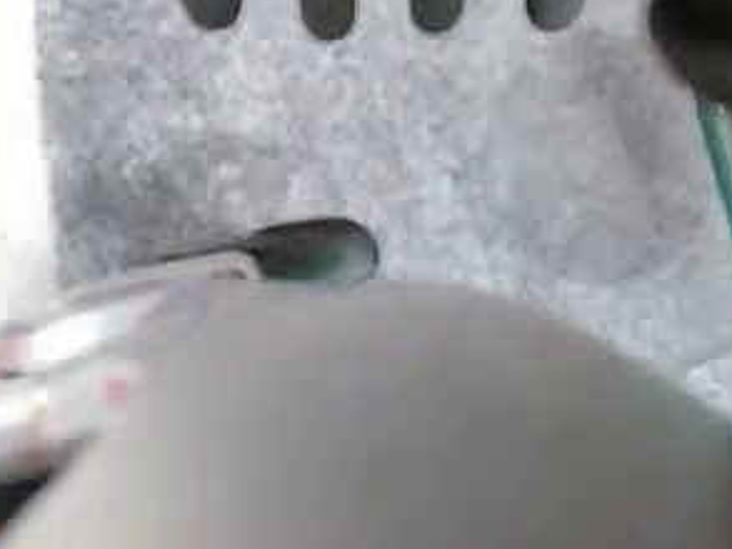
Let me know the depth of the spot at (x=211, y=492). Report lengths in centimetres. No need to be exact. 12 centimetres
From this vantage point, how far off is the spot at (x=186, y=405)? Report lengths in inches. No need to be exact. 6 inches
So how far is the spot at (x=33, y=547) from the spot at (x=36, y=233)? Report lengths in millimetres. 592 millimetres
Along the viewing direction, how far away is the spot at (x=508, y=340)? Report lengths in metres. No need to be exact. 0.14 metres
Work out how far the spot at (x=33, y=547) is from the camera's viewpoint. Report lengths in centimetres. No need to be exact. 12 centimetres
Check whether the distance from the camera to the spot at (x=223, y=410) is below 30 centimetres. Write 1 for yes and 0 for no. 1
